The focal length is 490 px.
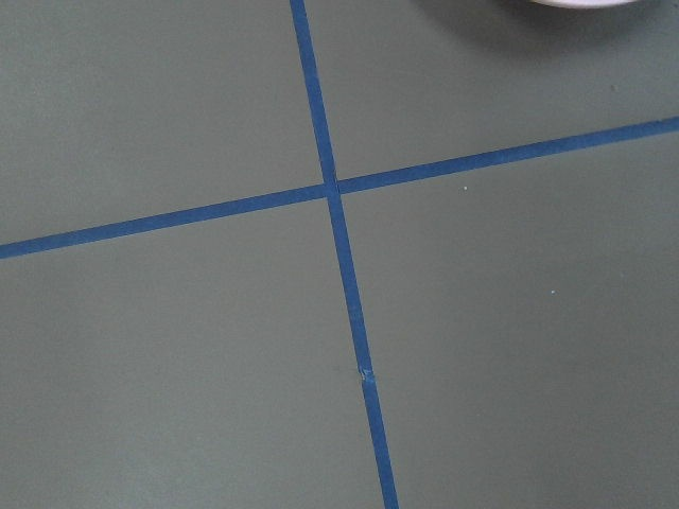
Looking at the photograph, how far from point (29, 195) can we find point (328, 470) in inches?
11.60

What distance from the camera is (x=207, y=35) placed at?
0.351 meters

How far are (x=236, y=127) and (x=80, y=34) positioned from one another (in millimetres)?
132

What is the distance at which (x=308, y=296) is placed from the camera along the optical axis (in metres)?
0.354

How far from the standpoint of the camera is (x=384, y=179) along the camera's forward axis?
350 mm

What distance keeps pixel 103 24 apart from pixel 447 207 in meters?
0.279

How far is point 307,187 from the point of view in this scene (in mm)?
352

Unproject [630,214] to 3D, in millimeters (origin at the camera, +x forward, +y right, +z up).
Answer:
(346, 204, 30)

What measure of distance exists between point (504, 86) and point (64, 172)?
0.320 metres

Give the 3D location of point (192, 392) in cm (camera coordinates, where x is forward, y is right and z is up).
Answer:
(35.8, -10.7, -9.8)

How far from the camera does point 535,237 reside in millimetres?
348

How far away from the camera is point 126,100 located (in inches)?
13.95

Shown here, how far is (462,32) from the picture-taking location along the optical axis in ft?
1.134

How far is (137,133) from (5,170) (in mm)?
101

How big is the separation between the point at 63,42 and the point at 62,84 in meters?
0.030

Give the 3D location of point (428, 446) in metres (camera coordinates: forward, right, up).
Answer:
(0.354, 0.063, -0.136)

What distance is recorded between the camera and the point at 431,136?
348 millimetres

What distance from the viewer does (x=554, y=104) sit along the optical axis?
34.5 centimetres
